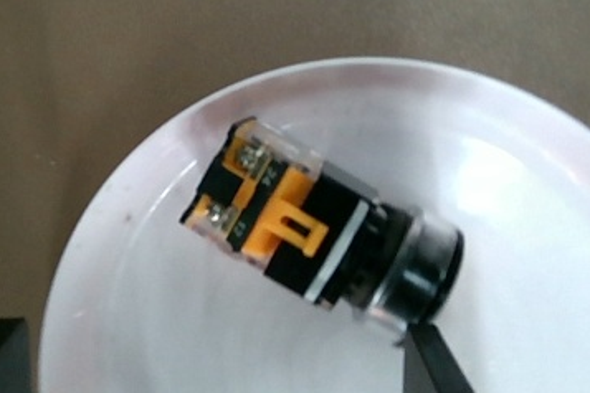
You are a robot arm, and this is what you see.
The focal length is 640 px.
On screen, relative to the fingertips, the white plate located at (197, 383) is lower.
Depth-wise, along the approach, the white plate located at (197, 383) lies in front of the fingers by 24 mm.
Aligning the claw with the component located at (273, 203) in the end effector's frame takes 13 mm right and 38 mm up.
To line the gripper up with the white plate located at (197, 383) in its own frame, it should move 9 mm left and 26 mm down.
